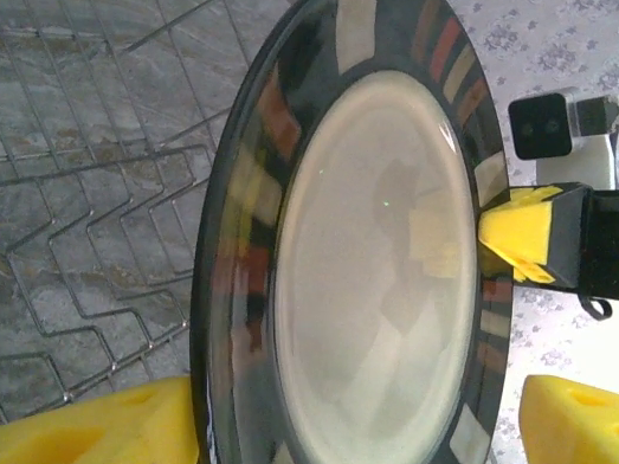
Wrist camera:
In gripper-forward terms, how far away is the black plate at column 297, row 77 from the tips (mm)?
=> 42 mm
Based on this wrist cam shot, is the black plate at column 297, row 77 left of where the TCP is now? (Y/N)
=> Y
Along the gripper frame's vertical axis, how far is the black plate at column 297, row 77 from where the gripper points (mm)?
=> 57 mm up
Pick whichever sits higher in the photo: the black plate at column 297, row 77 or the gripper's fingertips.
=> the black plate at column 297, row 77
